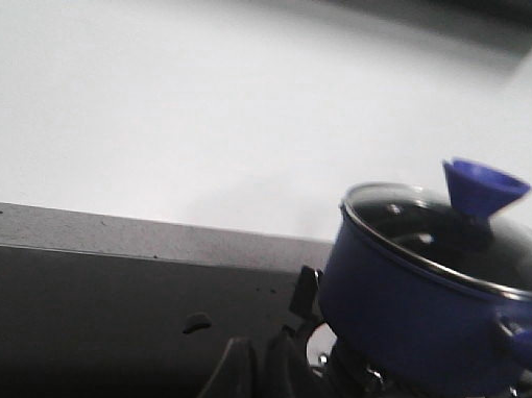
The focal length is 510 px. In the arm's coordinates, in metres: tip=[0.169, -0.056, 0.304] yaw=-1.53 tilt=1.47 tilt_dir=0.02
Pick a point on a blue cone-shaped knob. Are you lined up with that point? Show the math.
Blue cone-shaped knob: pixel (481, 190)
Spot straight below the gripper: below the picture
Offset right in the picture ≈ 0.147 m
Offset up in the picture ≈ 0.213 m
Picture right, in the arm's axes = (cos(yaw), sin(yaw)) = (cos(-1.53), sin(-1.53)) = (0.041, -0.999)
Picture up, in the arm's axes = (-sin(yaw), cos(yaw)) = (0.999, 0.041)
Move = offset right × picture right + offset up × picture up = 0.147 × (0.041, -0.999) + 0.213 × (0.999, 0.041) = (0.219, -0.138) m
Target = tip + move = (0.169, -0.056) + (0.219, -0.138) = (0.388, -0.194) m
Distance to move = √(0.219² + (-0.138)²) = 0.259 m
Lined up (within 0.02 m)? 0.259 ≥ 0.02, so no
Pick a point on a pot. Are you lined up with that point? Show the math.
Pot: pixel (441, 289)
Spot straight below the gripper: below the picture
Offset right in the picture ≈ 0.123 m
Offset up in the picture ≈ 0.163 m
Picture right, in the arm's axes = (cos(yaw), sin(yaw)) = (cos(-1.53), sin(-1.53)) = (0.041, -0.999)
Picture up, in the arm's axes = (-sin(yaw), cos(yaw)) = (0.999, 0.041)
Move = offset right × picture right + offset up × picture up = 0.123 × (0.041, -0.999) + 0.163 × (0.999, 0.041) = (0.168, -0.116) m
Target = tip + move = (0.169, -0.056) + (0.168, -0.116) = (0.337, -0.172) m
Distance to move = √(0.168² + (-0.116)²) = 0.204 m
Lined up (within 0.02 m)? 0.204 ≥ 0.02, so no
